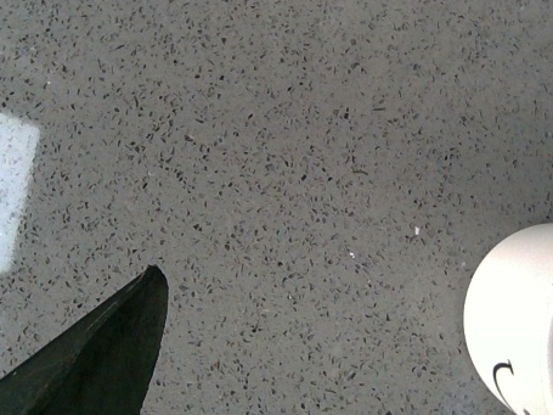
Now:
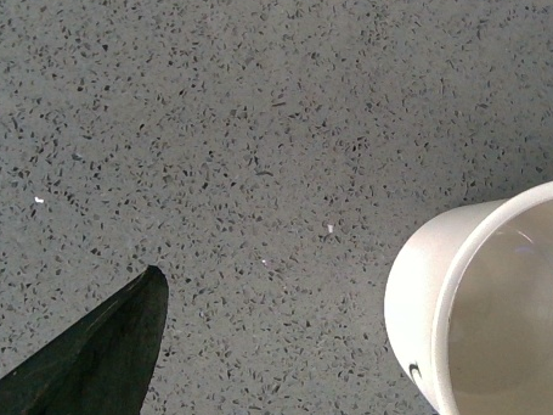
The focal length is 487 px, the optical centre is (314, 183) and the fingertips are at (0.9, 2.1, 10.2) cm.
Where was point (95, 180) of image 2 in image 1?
[203, 161]
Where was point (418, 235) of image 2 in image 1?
[503, 246]
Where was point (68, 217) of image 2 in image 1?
[176, 192]
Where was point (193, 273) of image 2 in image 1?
[285, 257]
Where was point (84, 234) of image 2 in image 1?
[189, 210]
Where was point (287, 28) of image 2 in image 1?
[393, 39]
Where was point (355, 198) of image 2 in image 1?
[443, 205]
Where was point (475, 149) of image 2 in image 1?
out of view
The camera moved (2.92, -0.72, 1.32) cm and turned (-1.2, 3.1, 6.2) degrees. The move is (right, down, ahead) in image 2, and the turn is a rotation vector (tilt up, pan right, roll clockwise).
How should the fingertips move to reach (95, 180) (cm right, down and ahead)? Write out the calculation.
Same point in image 1: (203, 161)
Lens distortion: small
With the camera's turn undone = (203, 161) rotated by (1.2, -3.1, -6.2) degrees = (173, 164)
Shift in x = 173 - 95 = 78 px
Pixels from centre = 173 - 314 = -141 px
Depth = (focal length * move right - pixels from centre * move ahead) / shift = (487 * 2.92 - (-141) * 1.32) / 78 = (1422.04 - (-186.12)) / 78 = 1608.16 / 78 = 20.6 cm
Right of the camera = (x - centre x) * depth / focal length = (95 - 314) * 20.6 / 487 = -9.3 cm
Down from the camera = (y - centre y) * depth / focal length = (180 - 183) * 20.6 / 487 = -0.1 cm
Offset = (right, down, depth) - fingertips = (-9.3, -0.1, 20.6) - (0.9, 2.1, 10.2) = (-10.2, -2.2, 10.4) cm
Would the fingertips close on that exact spot? no
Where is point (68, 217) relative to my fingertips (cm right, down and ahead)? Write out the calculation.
Same point in image 1: (176, 192)
Lens distortion: small
With the camera's turn undone = (176, 192) rotated by (1.2, -3.1, -6.2) degrees = (148, 198)
Shift in x = 148 - 68 = 80 px
Pixels from centre = 148 - 314 = -166 px
Depth = (focal length * move right - pixels from centre * move ahead) / shift = (487 * 2.92 - (-166) * 1.32) / 80 = (1422.04 - (-219.12)) / 80 = 1641.16 / 80 = 20.5 cm
Right of the camera = (x - centre x) * depth / focal length = (68 - 314) * 20.5 / 487 = -10.4 cm
Down from the camera = (y - centre y) * depth / focal length = (217 - 183) * 20.5 / 487 = 1.4 cm
Offset = (right, down, depth) - fingertips = (-10.4, 1.4, 20.5) - (0.9, 2.1, 10.2) = (-11.3, -0.7, 10.3) cm
Would the fingertips close on that exact spot? no
